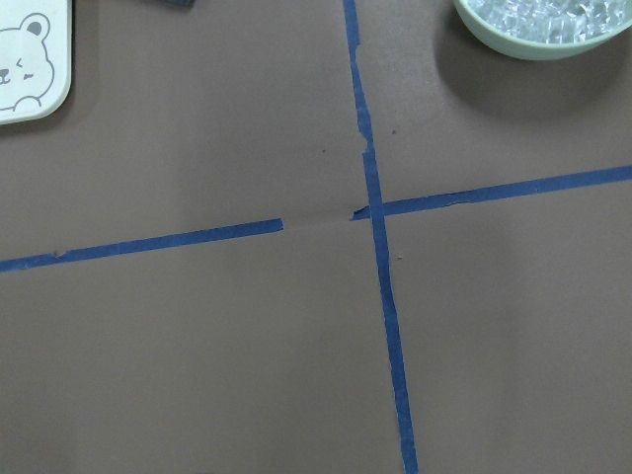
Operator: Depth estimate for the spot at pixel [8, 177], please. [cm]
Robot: I'd estimate 39.5 cm.
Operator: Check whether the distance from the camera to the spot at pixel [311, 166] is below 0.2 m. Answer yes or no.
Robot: No.
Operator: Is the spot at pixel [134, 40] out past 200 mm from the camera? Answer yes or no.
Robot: Yes.
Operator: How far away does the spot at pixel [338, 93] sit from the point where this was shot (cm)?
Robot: The depth is 35.5 cm.
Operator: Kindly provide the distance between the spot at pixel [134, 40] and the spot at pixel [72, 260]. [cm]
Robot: About 19.3 cm.
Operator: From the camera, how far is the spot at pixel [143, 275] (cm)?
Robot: The depth is 36.4 cm.
